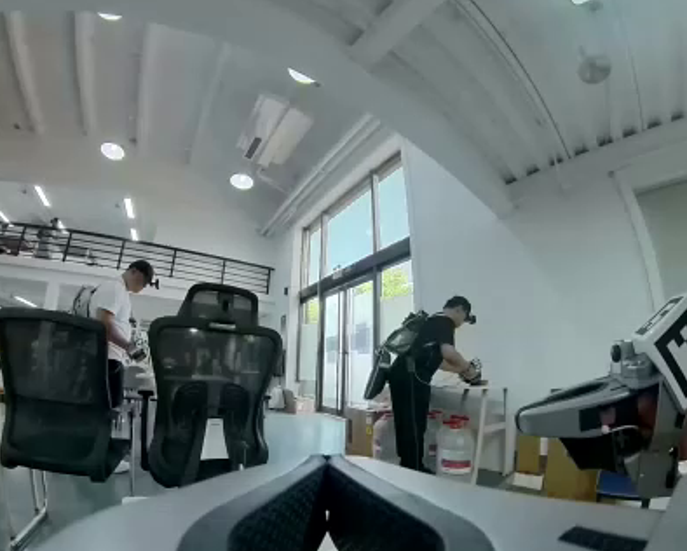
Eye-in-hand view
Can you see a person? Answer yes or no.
Yes.
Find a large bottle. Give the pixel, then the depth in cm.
column 459, row 445, 153cm
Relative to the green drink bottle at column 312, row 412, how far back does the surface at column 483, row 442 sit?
I can't tell, because I don't see any green drink bottle.
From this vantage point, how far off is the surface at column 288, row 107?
It's roughly 435cm from the lens.
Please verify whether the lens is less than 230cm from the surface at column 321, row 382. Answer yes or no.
No.
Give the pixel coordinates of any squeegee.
I can't find the squeegee in this picture.
